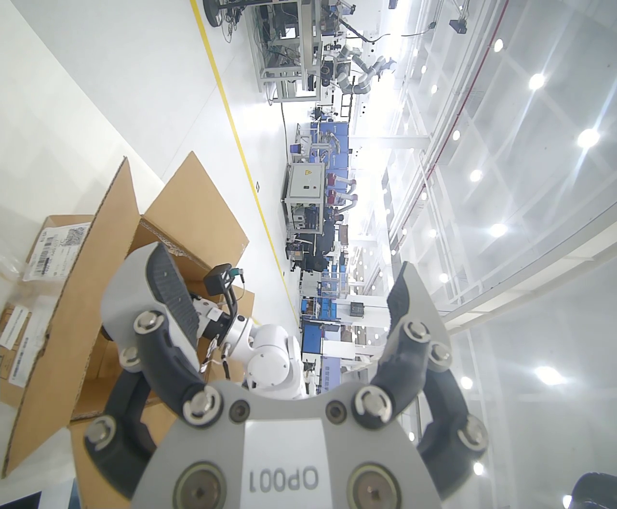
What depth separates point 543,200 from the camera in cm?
333.8

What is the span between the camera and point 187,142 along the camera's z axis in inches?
66.80

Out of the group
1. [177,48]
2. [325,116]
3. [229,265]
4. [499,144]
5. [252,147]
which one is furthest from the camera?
[325,116]

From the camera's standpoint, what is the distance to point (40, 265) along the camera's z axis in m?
0.31

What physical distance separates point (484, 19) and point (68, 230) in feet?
23.12

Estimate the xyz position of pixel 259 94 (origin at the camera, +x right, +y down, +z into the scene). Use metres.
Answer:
(-0.472, -2.188, 3.172)

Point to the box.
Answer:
[73,298]

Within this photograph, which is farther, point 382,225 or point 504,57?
point 382,225

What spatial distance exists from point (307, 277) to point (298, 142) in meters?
3.96

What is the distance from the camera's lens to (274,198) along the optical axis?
4246 millimetres

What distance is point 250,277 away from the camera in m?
3.18

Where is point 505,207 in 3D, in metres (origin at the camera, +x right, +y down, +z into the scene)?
(3.946, -0.784, 4.076)

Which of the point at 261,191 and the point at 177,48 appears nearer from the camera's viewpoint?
the point at 177,48

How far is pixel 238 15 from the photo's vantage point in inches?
85.03

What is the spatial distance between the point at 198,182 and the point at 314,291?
7.30 m

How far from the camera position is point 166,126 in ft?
4.81

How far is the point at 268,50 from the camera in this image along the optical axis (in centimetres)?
316.7

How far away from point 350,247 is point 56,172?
7.59 m
